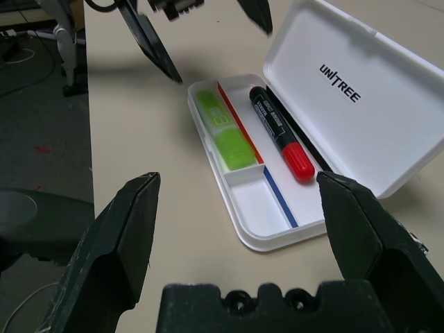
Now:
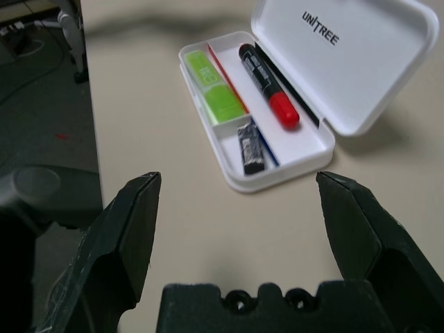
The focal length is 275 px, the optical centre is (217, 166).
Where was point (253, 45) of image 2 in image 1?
[265, 88]
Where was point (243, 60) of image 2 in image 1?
[255, 103]
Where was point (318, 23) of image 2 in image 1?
[338, 78]
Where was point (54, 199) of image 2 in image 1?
[30, 227]
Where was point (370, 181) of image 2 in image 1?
hidden
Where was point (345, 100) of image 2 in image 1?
[365, 160]
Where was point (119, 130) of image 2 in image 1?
[119, 165]
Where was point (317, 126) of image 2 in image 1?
hidden
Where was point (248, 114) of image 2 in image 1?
[262, 163]
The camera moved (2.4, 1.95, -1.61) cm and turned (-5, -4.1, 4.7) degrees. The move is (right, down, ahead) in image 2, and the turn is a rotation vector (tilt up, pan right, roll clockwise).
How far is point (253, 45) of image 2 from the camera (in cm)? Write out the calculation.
In image 1: (265, 88)
Lens distortion: small
Corrected for the turn = (265, 88) rotated by (5, 4.1, -4.7) degrees = (279, 55)
Disparity in x = 279 - 253 = 26 px
Pixels from centre = 279 - 217 = 62 px
Depth = (focal length · move right - pixels from centre · move ahead) / disparity = (275 · 2.4 - 62 · (-1.61)) / 26 = (660 - (-99.82)) / 26 = 759.82 / 26 = 29.2 cm
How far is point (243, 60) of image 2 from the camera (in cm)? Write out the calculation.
In image 1: (255, 103)
Lens distortion: small
Corrected for the turn = (255, 103) rotated by (5, 4.1, -4.7) degrees = (270, 72)
Disparity in x = 270 - 243 = 27 px
Pixels from centre = 270 - 217 = 53 px
Depth = (focal length · move right - pixels from centre · move ahead) / disparity = (275 · 2.4 - 53 · (-1.61)) / 27 = (660 - (-85.33)) / 27 = 745.33 / 27 = 27.6 cm
